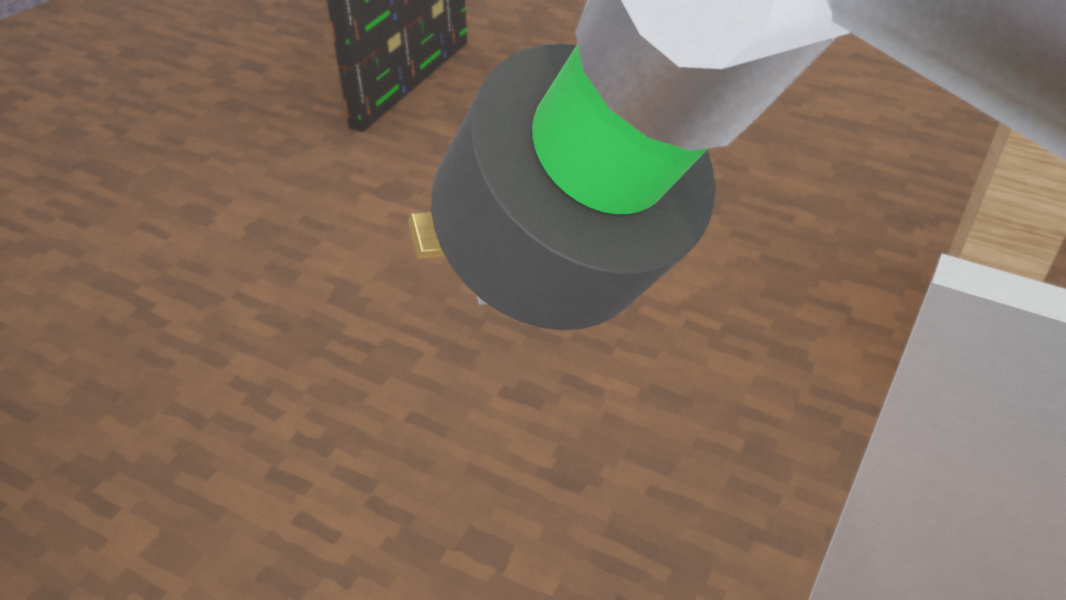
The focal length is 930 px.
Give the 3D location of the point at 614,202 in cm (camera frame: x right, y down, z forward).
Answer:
(2.4, -2.8, 27.1)

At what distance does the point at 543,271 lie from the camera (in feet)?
0.908

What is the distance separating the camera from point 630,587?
1223 millimetres

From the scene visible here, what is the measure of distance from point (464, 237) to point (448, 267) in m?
1.404

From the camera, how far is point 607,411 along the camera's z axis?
1.440m

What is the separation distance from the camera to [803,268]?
1676mm

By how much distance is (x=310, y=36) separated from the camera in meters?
2.325

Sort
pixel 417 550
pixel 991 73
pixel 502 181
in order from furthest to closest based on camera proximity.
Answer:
1. pixel 417 550
2. pixel 502 181
3. pixel 991 73

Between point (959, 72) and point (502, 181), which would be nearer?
point (959, 72)

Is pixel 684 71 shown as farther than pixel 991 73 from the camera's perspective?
Yes

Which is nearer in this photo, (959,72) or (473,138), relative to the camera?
(959,72)

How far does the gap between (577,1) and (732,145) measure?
740mm

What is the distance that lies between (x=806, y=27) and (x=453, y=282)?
1.493 meters

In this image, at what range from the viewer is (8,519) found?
1.308 metres

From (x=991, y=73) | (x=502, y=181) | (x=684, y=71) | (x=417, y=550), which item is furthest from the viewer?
(x=417, y=550)

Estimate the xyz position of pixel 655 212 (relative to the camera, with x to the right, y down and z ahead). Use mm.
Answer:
(38, -27, 287)

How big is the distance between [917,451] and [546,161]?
10.30 inches

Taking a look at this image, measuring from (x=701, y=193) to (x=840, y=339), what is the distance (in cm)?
133.5

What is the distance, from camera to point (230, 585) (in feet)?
4.039

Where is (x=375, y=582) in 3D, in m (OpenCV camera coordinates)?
(-0.209, 0.374, 1.232)

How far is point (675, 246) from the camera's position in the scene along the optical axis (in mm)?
284

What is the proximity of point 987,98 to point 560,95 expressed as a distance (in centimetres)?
13.5

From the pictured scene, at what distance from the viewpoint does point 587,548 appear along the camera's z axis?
1.266 m
